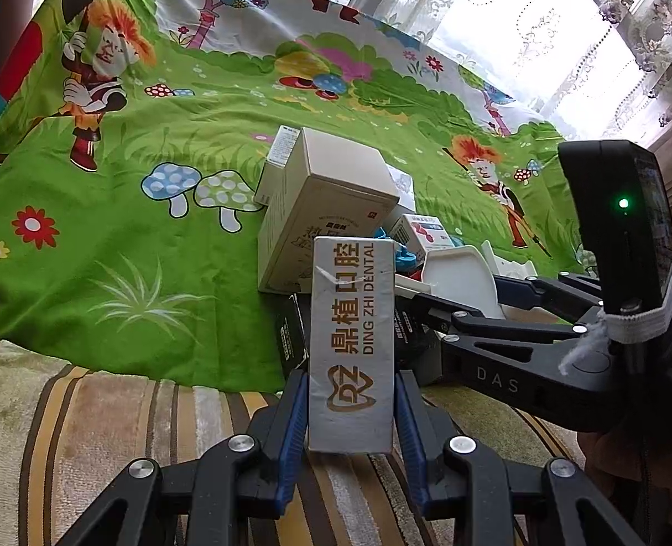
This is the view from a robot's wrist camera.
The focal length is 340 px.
Prompt: How far into the scene is the spot at pixel (551, 255), counting from the camera?
Response: Maybe 0.474m.

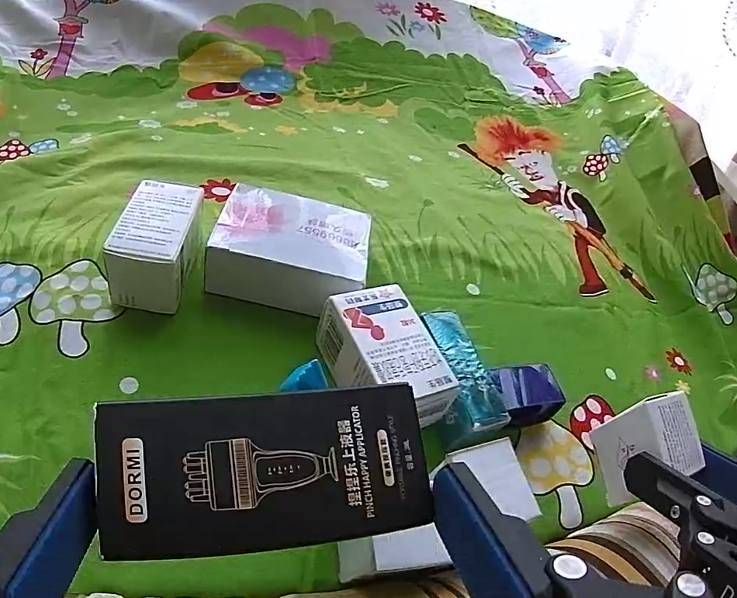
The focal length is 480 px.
Prompt: How far into the scene is the spot at pixel (402, 178), counting from the camera?
Response: Maybe 0.407m.

